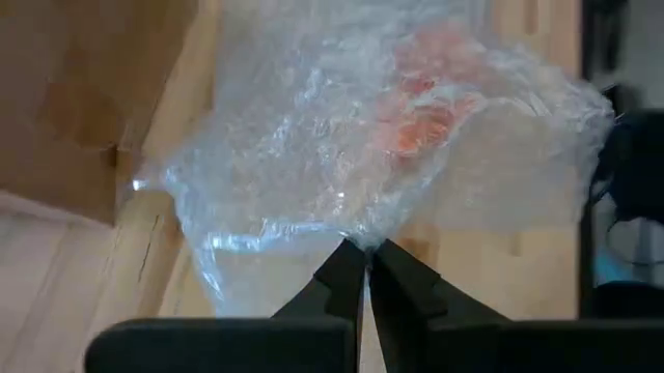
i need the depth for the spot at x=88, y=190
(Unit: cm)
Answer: 26.0
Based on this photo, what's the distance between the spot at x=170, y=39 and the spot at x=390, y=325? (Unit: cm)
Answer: 34.8
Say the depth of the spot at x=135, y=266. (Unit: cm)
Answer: 28.2
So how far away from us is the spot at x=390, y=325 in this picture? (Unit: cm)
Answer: 7.8
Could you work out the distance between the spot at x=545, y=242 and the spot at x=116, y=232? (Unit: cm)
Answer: 40.5
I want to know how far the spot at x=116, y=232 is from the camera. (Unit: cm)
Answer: 28.6
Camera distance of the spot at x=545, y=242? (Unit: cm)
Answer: 33.9
